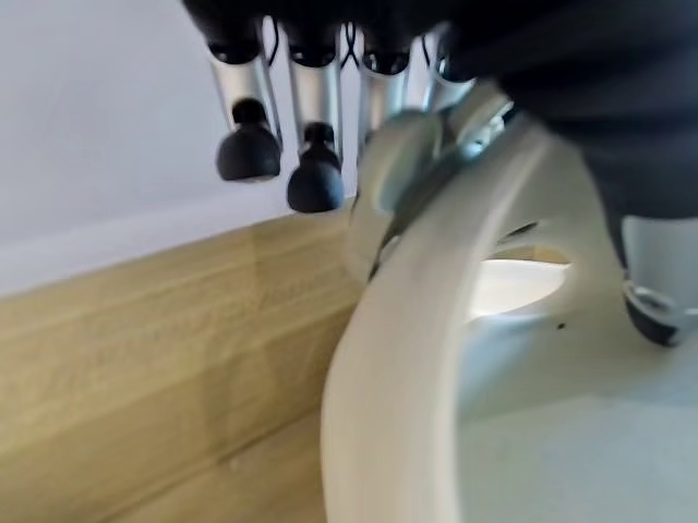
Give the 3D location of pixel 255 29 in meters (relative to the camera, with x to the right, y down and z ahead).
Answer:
(-0.026, -0.064, 0.088)

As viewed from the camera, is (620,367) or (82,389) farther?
(82,389)

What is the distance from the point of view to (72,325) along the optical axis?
0.202m

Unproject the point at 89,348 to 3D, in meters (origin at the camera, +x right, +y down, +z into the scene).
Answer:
(-0.160, 0.041, 0.206)

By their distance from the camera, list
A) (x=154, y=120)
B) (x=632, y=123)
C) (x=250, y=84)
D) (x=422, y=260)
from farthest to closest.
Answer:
1. (x=154, y=120)
2. (x=250, y=84)
3. (x=422, y=260)
4. (x=632, y=123)

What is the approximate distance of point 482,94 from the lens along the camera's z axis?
7.5 cm

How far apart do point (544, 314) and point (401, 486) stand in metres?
0.110

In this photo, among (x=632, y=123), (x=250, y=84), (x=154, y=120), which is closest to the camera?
(x=632, y=123)

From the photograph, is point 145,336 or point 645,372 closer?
point 645,372

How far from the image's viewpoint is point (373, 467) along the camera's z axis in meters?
0.069

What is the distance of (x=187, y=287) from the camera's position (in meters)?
0.224

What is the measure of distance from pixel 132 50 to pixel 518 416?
260mm

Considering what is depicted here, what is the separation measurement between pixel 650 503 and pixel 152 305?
0.826 feet

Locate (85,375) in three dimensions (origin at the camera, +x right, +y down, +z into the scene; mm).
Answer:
(-164, 57, 208)

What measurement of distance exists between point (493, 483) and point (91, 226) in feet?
0.781

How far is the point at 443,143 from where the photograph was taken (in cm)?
8.4

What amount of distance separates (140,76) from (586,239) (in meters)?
0.240

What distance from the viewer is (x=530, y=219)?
10.4cm

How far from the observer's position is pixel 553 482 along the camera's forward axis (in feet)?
0.325

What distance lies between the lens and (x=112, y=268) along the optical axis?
20.5 centimetres

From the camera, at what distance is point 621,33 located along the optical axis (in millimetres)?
42

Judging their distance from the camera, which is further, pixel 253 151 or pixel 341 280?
pixel 341 280

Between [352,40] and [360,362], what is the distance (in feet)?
0.646
